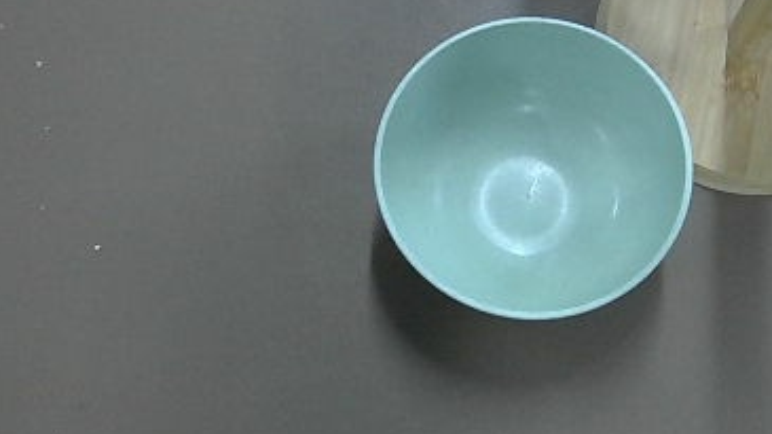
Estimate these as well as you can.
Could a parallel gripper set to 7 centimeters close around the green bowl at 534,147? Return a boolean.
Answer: False
